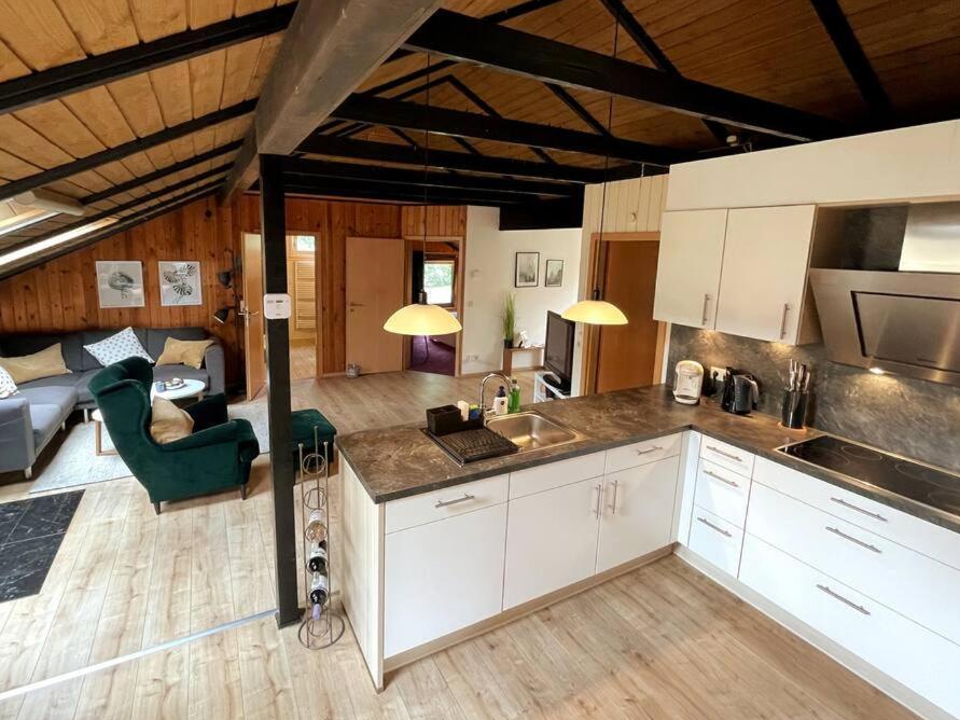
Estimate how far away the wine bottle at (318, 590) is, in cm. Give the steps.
Endpoints: (322, 573), (316, 604)
Physical size: about 15.3 cm
Size in pixels = sqrt((322 - 316)^2 + (604 - 573)^2) = 32 px
Focal length: about 520 px
Distance = focal length * physical size / size in pixels = 520 * 15.3 / 32 = 248.6 cm
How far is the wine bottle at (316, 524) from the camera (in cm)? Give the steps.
Endpoints: (317, 508), (316, 545)
Physical size: about 17.9 cm
Size in pixels = sqrt((317 - 316)^2 + (545 - 508)^2) = 37 px
Distance = focal length * physical size / size in pixels = 520 * 17.9 / 37 = 251.6 cm
